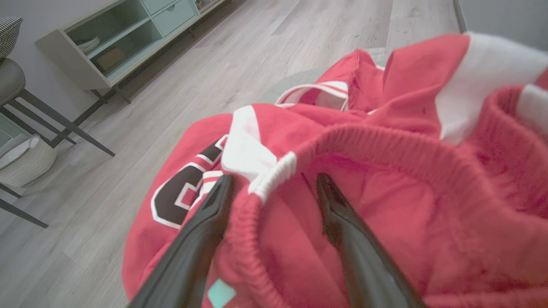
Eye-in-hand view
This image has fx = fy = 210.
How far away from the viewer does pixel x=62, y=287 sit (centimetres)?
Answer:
63 cm
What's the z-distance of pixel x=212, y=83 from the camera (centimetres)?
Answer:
122 cm
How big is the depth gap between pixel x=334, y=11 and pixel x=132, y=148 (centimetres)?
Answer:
35 cm
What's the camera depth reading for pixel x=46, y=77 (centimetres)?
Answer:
125 cm
